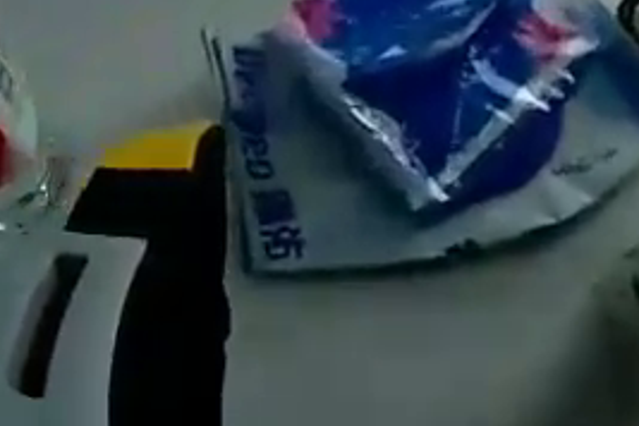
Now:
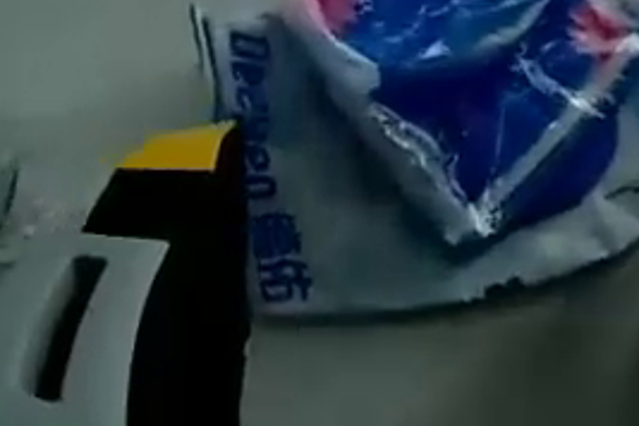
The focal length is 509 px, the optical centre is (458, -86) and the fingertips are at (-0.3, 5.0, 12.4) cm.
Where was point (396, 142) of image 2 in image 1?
[366, 126]
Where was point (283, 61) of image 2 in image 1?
[276, 67]
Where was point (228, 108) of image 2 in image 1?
[233, 107]
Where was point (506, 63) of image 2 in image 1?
[458, 63]
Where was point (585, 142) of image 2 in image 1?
[532, 128]
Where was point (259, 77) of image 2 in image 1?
[257, 81]
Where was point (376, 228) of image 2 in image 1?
[356, 199]
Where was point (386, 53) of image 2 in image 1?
[358, 59]
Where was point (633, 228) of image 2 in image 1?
[577, 199]
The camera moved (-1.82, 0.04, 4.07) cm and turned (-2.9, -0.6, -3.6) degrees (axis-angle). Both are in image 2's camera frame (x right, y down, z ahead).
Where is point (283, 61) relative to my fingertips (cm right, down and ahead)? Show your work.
Same point in image 1: (276, 67)
Lens distortion: too large to triangulate
Depth ≈ 15.9 cm
Right of the camera ≈ -5.9 cm
Down from the camera ≈ 4.9 cm
Offset = (right, down, depth) - fingertips = (-5.9, 4.9, 15.9) - (-0.3, 5.0, 12.4) = (-5.6, -0.1, 3.5) cm
Between the fingers? no
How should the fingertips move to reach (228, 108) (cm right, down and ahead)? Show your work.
Same point in image 1: (233, 107)
Lens distortion: large, but it has little effect on this depth
With the camera's turn undone = (233, 107) rotated by (2.9, 0.6, 3.6) degrees = (232, 63)
Parallax in y = 63 - 108 = -45 px
Pixels from centre = 63 - (-86) = 149 px
Depth = (focal length * move down - pixels from centre * move ahead) / parallax = (509 * 0.04 - 149 * 4.07) / (-45) = (20.36 - 606.43) / (-45) = -586.07 / (-45) = 13.0 cm
Right of the camera ≈ -6.7 cm
Down from the camera ≈ 5.7 cm
Offset = (right, down, depth) - fingertips = (-6.7, 5.7, 13.0) - (-0.3, 5.0, 12.4) = (-6.4, 0.7, 0.6) cm
Between the fingers? no
